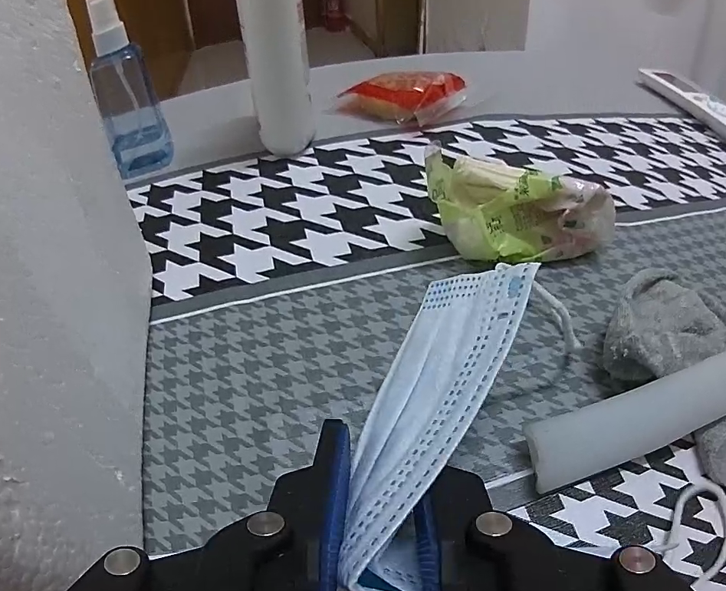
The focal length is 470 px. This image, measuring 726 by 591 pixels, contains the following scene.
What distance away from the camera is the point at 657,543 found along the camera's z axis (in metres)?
0.12

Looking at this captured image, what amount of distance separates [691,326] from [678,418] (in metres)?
0.04

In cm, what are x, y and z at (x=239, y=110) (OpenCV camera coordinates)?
(-9.9, -14.8, 34.9)

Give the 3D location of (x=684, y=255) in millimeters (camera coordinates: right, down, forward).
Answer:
(169, -22, 207)

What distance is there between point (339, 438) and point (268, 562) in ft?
0.13

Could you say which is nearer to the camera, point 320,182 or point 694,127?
point 320,182

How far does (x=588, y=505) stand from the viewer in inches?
5.04

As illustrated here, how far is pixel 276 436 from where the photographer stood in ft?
0.51

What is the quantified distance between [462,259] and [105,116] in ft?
0.79

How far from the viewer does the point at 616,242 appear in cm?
21.3

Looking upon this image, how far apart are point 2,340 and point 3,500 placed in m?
0.04

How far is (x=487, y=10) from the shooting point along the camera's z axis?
129.4 centimetres

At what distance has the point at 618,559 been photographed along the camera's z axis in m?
0.06

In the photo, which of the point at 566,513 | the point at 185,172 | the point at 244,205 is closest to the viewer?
the point at 566,513

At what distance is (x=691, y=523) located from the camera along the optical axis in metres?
0.12

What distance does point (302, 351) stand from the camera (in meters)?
0.18

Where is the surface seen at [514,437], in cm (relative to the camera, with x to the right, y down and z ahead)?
(5.1, 4.8, 14.8)

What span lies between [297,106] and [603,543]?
26.5cm

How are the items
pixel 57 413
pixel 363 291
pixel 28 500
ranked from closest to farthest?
pixel 28 500, pixel 57 413, pixel 363 291

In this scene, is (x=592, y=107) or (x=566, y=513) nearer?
(x=566, y=513)

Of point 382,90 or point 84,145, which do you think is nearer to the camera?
point 84,145

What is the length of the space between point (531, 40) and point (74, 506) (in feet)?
4.66

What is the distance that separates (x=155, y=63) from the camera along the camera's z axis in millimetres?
1980
